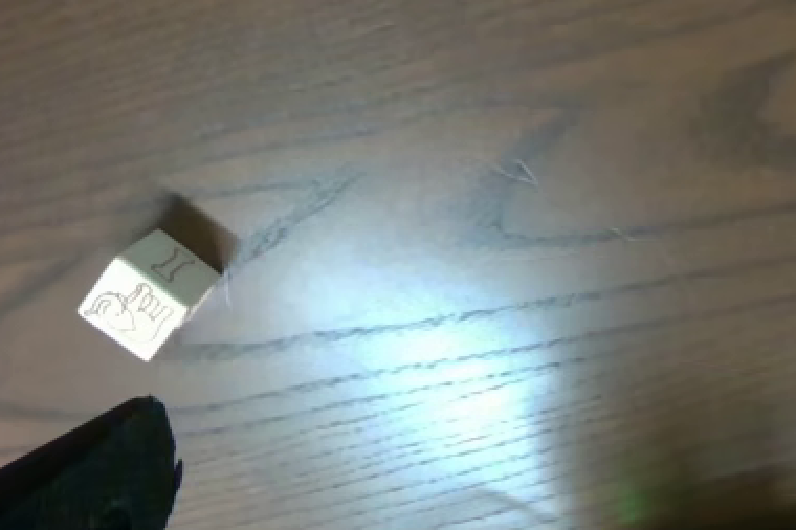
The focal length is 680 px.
Distance of the block at x=153, y=285 from the lens, in cm? Answer in JSON.
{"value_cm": 23.5}
The block at x=153, y=285 width, in cm? Answer in JSON.
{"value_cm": 3.1}
